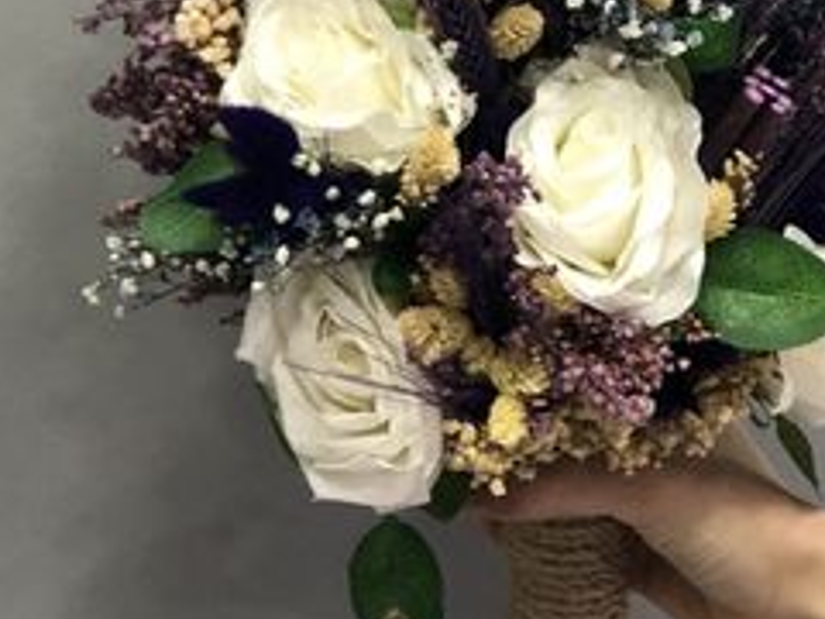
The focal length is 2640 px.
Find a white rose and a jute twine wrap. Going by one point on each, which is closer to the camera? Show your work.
White rose: pixel (613, 187), depth ≈ 79.0 cm
Jute twine wrap: pixel (568, 589), depth ≈ 93.5 cm
Comparison: 79.0 < 93.5
Closer to the camera: white rose
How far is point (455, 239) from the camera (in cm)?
78.8
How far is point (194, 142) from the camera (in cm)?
82.0
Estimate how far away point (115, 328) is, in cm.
96.5
